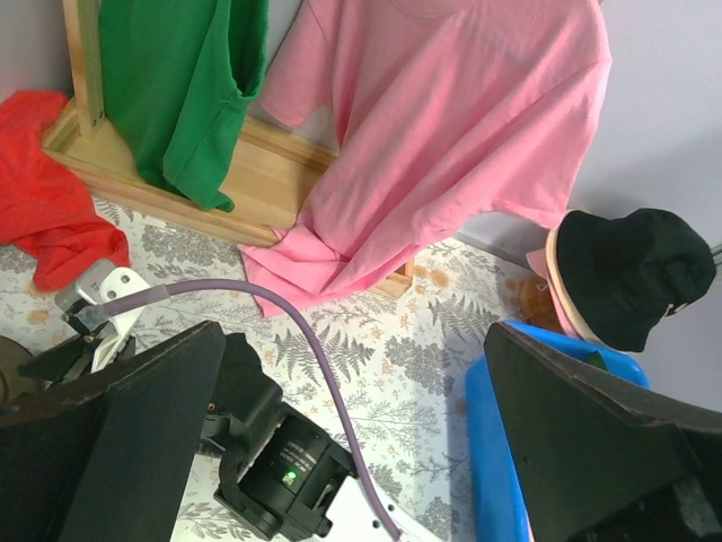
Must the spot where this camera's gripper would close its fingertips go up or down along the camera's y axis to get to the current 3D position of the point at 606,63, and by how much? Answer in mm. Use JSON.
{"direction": "up", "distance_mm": 198}

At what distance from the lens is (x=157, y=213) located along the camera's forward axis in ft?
2.086

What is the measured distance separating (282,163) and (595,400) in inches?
30.60

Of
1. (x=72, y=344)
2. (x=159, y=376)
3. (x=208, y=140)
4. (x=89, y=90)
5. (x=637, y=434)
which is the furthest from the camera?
(x=89, y=90)

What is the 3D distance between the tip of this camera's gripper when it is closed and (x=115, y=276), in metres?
0.226

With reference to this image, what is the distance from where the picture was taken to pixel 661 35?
580mm

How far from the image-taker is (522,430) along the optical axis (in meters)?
0.120

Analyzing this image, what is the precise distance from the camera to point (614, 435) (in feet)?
0.252

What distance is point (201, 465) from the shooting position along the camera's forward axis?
0.509 metres

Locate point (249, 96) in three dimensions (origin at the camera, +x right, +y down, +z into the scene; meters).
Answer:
(-0.109, -0.173, 0.417)

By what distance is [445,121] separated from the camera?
50.5cm

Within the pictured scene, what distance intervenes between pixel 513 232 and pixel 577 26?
0.575 metres

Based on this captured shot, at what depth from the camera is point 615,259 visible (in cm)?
68.8

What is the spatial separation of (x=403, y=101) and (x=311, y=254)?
0.842ft

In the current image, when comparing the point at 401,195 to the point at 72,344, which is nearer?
the point at 72,344

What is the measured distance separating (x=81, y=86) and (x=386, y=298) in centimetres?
53.9

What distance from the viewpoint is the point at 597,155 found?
2.420 feet

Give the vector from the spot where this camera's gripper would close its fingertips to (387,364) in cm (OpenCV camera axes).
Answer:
(4.0, 11.6, 53.4)

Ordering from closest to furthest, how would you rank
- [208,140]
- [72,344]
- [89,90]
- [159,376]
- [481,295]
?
[159,376] < [72,344] < [208,140] < [89,90] < [481,295]

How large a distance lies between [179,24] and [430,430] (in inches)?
23.62

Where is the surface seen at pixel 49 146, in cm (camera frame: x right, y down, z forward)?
(-41.9, -17.4, 57.6)

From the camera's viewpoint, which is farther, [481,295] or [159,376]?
[481,295]

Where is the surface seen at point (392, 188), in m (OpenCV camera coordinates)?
(0.037, -0.118, 0.582)

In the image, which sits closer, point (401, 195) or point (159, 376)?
point (159, 376)

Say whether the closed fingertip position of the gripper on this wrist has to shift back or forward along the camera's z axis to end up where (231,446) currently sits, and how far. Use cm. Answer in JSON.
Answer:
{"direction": "forward", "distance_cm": 15.6}

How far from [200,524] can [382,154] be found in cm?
48.9

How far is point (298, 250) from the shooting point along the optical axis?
656 millimetres
